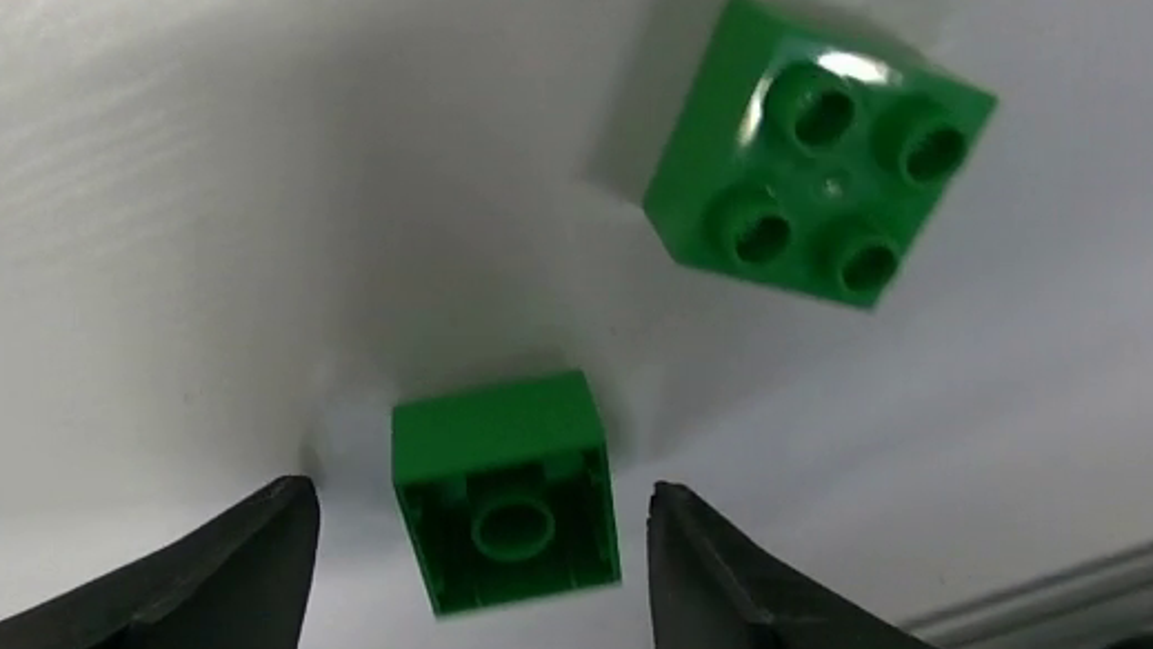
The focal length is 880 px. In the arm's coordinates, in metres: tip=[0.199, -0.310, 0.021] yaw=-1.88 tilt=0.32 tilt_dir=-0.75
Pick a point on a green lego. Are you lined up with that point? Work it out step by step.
Green lego: pixel (498, 465)
Going straight down, the gripper lands at: (466, 503)
Gap right in the picture ≈ 0.004 m
Gap up in the picture ≈ 0.018 m
Picture right, in the arm's axes = (cos(yaw), sin(yaw)) = (cos(-1.88), sin(-1.88)) = (-0.304, -0.953)
Picture up, in the arm's axes = (-sin(yaw), cos(yaw)) = (0.953, -0.304)
Move = gap right × picture right + gap up × picture up = 0.004 × (-0.304, -0.953) + 0.018 × (0.953, -0.304) = (0.016, -0.009) m
New position = tip + move = (0.199, -0.310) + (0.016, -0.009) = (0.215, -0.319) m
Length of the move = √(0.016² + (-0.009)²) = 0.018 m
Lined up (within 0.02 m)? 0.018 < 0.02, so yes
